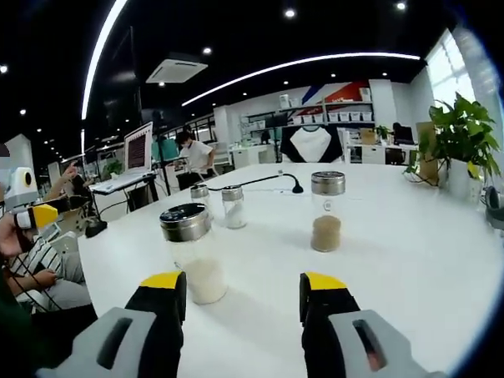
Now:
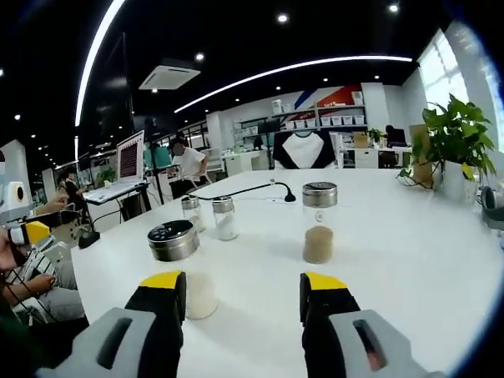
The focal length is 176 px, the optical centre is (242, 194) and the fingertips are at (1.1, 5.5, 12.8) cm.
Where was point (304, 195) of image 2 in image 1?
[313, 183]
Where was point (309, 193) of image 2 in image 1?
[318, 180]
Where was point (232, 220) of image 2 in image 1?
[241, 209]
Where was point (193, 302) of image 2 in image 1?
[201, 286]
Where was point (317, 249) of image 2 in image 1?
[325, 239]
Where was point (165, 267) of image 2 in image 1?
[175, 249]
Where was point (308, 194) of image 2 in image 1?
[317, 182]
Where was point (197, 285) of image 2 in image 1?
[206, 271]
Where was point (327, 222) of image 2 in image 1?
[335, 211]
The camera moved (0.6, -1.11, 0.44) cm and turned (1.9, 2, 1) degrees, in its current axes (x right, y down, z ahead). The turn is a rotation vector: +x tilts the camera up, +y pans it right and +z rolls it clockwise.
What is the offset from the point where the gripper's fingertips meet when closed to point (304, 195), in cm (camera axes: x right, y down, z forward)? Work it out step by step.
In image 1: (313, 183)
Lens distortion: small
With the camera's turn undone = (313, 183) rotated by (-1.9, -2, -1) degrees = (306, 188)
Parallax in y = 188 - 195 = -7 px, too small to triangulate
Depth by eye: about 24.6 cm
Right of the camera: about 8.9 cm
Down from the camera: about 0.1 cm
Offset = (right, down, depth) - fingertips = (8.9, 0.1, 24.6) - (1.1, 5.5, 12.8) = (7.8, -5.4, 11.8) cm
Would the fingertips close on that exact spot? no
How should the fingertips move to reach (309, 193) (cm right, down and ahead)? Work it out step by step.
In image 1: (318, 180)
Lens distortion: small
With the camera's turn undone = (318, 180) rotated by (-1.9, -2, -1) degrees = (310, 185)
Parallax in y = 185 - 193 = -8 px, too small to triangulate
Depth by eye: about 23.7 cm
Right of the camera: about 9.4 cm
Down from the camera: about -0.2 cm
Offset = (right, down, depth) - fingertips = (9.4, -0.2, 23.7) - (1.1, 5.5, 12.8) = (8.3, -5.7, 10.9) cm
Would the fingertips close on that exact spot? no
